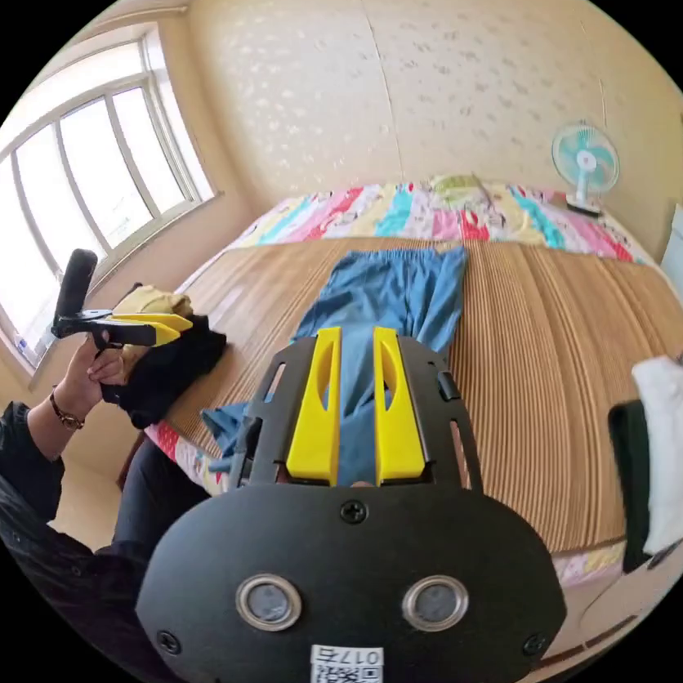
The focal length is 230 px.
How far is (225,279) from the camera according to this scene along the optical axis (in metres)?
0.953

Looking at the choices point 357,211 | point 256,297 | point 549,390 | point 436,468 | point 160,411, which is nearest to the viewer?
point 436,468

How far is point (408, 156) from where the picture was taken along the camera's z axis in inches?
44.87

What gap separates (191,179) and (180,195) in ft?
0.544

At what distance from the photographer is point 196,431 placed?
0.456 meters

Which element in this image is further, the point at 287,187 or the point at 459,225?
the point at 287,187

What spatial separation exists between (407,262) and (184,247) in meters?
1.638

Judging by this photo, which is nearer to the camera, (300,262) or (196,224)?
(300,262)

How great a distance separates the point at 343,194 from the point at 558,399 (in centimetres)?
158.7

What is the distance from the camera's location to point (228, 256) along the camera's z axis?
115.5cm

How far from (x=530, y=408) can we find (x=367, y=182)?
1.637 m

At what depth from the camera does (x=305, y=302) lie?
66.4 cm

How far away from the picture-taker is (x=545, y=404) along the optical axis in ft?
0.975

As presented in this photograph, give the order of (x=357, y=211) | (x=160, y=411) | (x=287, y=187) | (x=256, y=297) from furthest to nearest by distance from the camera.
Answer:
(x=287, y=187) > (x=357, y=211) > (x=256, y=297) > (x=160, y=411)

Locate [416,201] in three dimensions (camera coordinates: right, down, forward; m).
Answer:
(0.389, -0.741, 1.045)

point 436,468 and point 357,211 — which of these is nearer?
point 436,468

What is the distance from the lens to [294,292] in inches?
28.21

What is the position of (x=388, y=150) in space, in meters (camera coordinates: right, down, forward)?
(0.286, -1.226, 1.159)

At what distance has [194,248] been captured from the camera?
1.480 m

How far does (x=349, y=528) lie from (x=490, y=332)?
0.507 metres

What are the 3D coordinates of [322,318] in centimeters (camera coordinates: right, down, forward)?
(-4.7, -5.6, 55.8)

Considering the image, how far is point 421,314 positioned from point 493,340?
0.167 meters

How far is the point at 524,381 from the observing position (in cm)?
34.0
